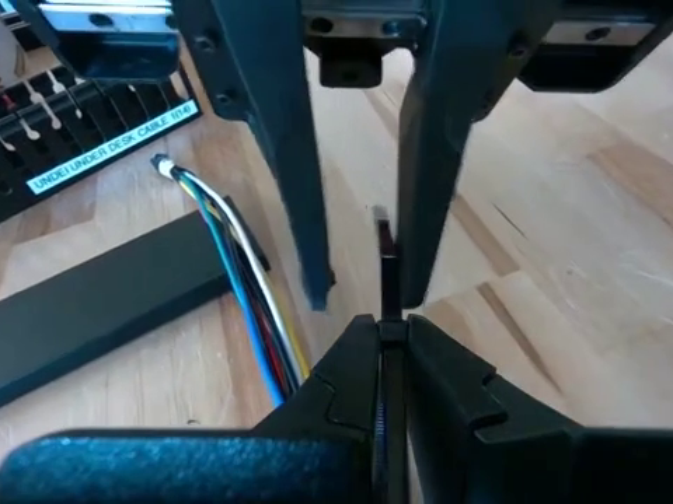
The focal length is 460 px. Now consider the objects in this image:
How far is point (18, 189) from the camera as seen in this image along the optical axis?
10.04 inches

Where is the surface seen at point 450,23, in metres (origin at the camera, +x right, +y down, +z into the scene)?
(0.024, -0.047, 0.093)

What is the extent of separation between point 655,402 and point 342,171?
162 mm

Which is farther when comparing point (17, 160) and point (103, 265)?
point (17, 160)

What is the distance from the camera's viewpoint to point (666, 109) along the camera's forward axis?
220mm

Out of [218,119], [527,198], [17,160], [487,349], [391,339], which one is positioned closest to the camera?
[391,339]

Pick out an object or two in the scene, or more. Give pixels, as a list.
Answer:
- thin black strip (383,259)
- cables (236,266)

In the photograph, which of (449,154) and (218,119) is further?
(218,119)

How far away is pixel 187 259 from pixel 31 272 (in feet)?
0.288

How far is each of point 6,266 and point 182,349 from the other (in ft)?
0.407

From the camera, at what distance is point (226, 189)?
0.788ft

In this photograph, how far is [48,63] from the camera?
41.7 cm

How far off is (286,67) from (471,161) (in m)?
0.146

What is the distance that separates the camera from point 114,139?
275 mm

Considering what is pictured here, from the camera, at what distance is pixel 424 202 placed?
0.326 ft

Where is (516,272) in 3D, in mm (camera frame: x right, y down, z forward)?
(67, 8, 168)

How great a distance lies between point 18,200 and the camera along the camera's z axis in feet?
0.844

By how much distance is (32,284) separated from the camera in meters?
0.215
